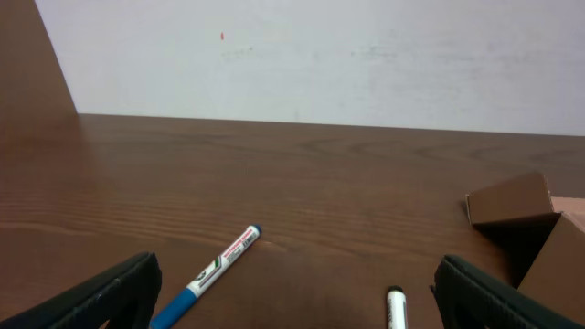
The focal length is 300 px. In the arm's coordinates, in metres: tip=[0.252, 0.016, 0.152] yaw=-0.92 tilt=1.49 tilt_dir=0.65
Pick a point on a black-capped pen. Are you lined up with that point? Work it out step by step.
Black-capped pen: pixel (394, 309)
Where the gripper would land if it went straight down: below the image
Error right in the image: about 0.087 m
Error up in the image: about 0.086 m
Image right, in the arm's axes = (cos(yaw), sin(yaw)) = (cos(-0.92), sin(-0.92)) = (0.606, -0.796)
Image up, in the arm's axes = (-sin(yaw), cos(yaw)) = (0.796, 0.606)
Move = error right * image right + error up * image up = 0.087 * (0.606, -0.796) + 0.086 * (0.796, 0.606) = (0.121, -0.017) m
Goal = tip + move = (0.252, 0.016) + (0.121, -0.017) = (0.373, -0.001) m
Length of the move = sqrt(0.121^2 + (-0.017)^2) = 0.122 m
Lined up (within 0.02 m)? 0.122 >= 0.02, so no
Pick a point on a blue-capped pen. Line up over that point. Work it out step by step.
Blue-capped pen: pixel (209, 273)
Where the gripper would land if it went straight down: below the image
Error right in the image: about -0.078 m
Error up in the image: about 0.124 m
Image right, in the arm's axes = (cos(yaw), sin(yaw)) = (cos(-0.92), sin(-0.92)) = (0.606, -0.796)
Image up, in the arm's axes = (-sin(yaw), cos(yaw)) = (0.796, 0.606)
Move = error right * image right + error up * image up = -0.078 * (0.606, -0.796) + 0.124 * (0.796, 0.606) = (0.051, 0.137) m
Goal = tip + move = (0.252, 0.016) + (0.051, 0.137) = (0.303, 0.153) m
Length of the move = sqrt(0.051^2 + 0.137^2) = 0.146 m
Lined up before moving (within 0.02 m)? 0.146 >= 0.02, so no
